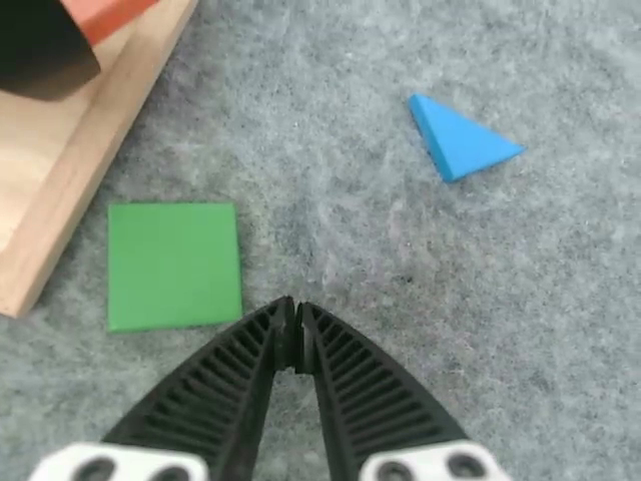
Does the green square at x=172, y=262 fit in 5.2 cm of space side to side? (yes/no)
yes
